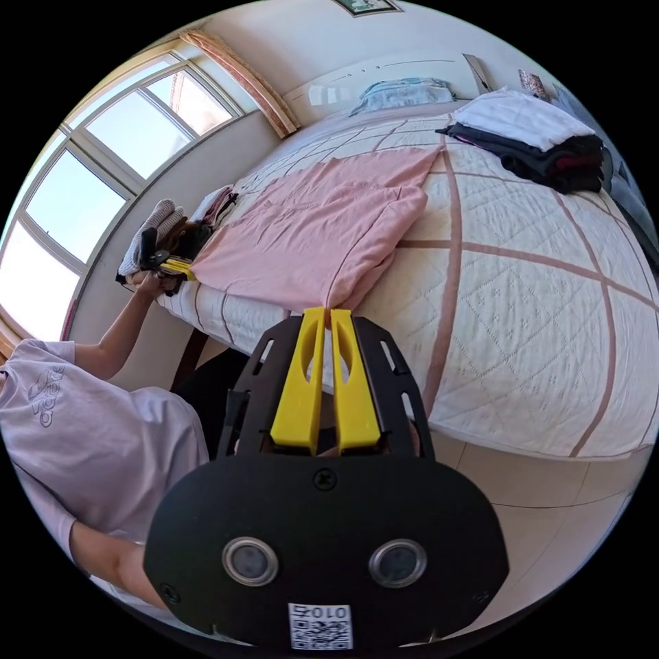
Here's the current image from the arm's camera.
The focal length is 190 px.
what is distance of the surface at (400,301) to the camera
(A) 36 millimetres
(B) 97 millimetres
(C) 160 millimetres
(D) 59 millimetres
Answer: (C) 160 millimetres
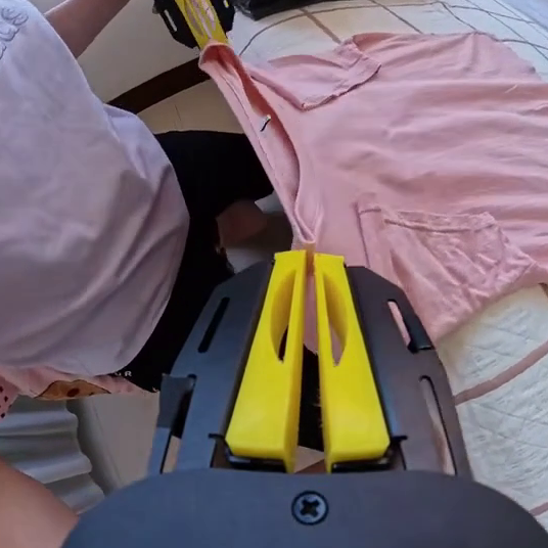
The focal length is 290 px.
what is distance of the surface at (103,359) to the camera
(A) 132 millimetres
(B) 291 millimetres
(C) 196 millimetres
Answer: (B) 291 millimetres
